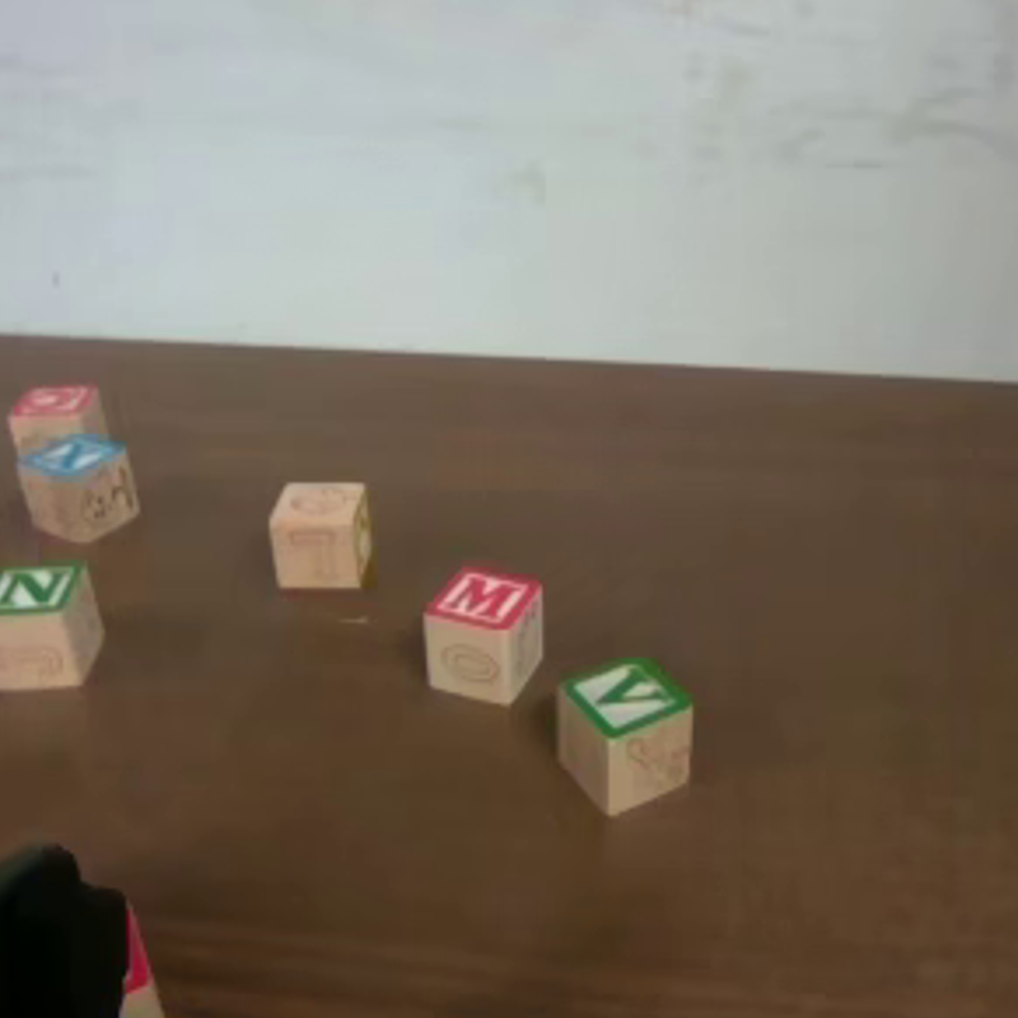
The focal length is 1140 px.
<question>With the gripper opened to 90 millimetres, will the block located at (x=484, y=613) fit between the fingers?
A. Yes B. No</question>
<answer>A</answer>
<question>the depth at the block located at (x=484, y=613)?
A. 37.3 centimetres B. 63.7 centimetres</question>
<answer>A</answer>
